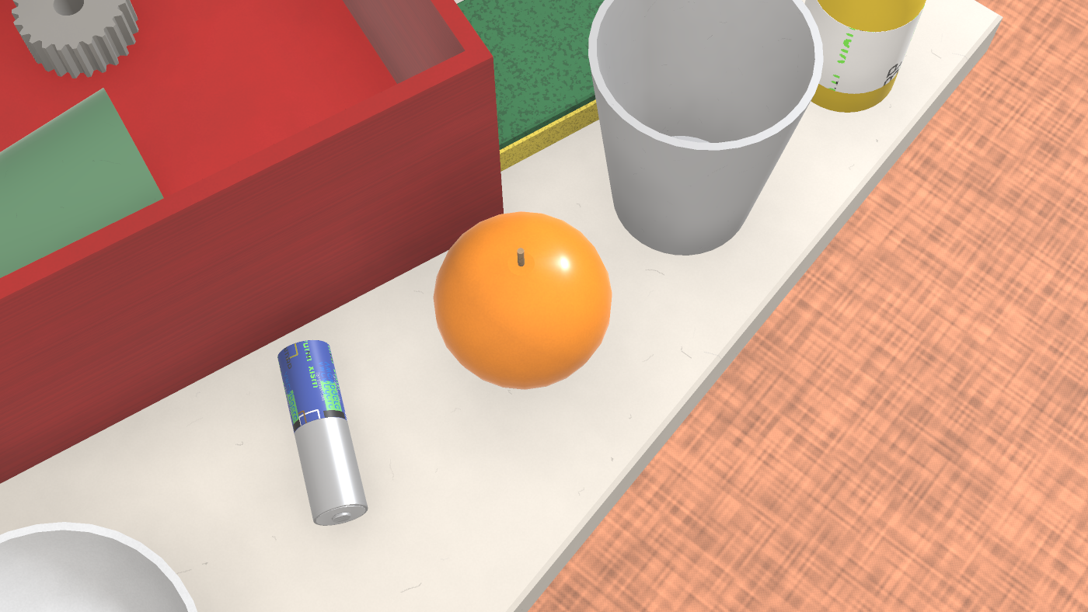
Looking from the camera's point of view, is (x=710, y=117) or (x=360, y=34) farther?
(x=360, y=34)

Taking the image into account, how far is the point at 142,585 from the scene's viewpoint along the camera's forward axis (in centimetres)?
51.4

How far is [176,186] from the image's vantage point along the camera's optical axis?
60.0 centimetres

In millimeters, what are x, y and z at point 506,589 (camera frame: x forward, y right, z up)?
(530, -14, -107)

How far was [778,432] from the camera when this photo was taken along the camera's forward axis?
1.248 m

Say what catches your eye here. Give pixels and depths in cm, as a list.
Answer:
- cup (701, 99): 58.6 cm

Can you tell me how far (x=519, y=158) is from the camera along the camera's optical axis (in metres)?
0.603

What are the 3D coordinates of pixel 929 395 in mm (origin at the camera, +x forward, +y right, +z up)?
(1262, 346, -81)

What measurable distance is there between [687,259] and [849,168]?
8.4 cm

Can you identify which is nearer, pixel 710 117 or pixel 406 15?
pixel 406 15

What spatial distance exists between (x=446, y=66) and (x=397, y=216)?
0.258 ft

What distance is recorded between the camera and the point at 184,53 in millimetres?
629

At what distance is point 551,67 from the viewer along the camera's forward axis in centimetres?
59.9

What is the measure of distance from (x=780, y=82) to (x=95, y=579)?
319 millimetres

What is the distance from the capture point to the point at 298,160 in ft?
1.558

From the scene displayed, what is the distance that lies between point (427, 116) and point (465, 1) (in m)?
0.135

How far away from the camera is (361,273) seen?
56.6 cm

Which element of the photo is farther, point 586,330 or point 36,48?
point 36,48
